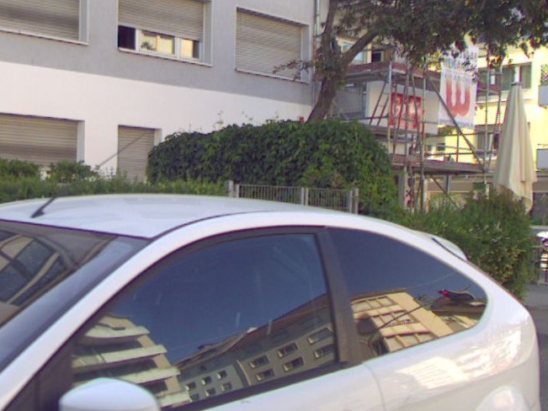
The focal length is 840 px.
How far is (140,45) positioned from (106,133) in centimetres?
218

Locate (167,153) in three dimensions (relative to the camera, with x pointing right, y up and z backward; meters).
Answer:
(-1.69, 0.77, -12.94)

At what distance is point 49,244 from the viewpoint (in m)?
2.44

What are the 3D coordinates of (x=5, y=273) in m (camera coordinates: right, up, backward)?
(-0.76, -0.19, -2.28)

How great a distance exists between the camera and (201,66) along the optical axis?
18.2m

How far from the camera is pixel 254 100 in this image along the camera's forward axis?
1955 cm

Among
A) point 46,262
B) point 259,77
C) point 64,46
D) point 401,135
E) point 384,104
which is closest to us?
point 46,262

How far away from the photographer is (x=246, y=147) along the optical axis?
39.3ft

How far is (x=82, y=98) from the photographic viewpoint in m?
15.7

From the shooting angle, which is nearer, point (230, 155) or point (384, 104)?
point (230, 155)

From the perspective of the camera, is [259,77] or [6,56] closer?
[6,56]

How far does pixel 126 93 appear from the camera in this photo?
16.5 metres

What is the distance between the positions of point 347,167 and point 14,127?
692cm

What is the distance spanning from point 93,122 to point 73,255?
14.0 metres

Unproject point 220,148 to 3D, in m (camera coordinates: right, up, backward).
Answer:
(-0.82, 0.80, -12.24)

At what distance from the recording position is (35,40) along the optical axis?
586 inches

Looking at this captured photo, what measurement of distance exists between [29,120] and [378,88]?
30.3 ft

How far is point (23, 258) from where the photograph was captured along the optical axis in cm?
236

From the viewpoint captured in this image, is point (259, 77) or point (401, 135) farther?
point (401, 135)

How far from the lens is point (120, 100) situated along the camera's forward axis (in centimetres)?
1647

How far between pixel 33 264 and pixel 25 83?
13.2 metres

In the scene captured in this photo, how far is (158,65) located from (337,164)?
7.45 m

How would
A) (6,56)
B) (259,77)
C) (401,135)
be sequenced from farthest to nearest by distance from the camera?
1. (401,135)
2. (259,77)
3. (6,56)
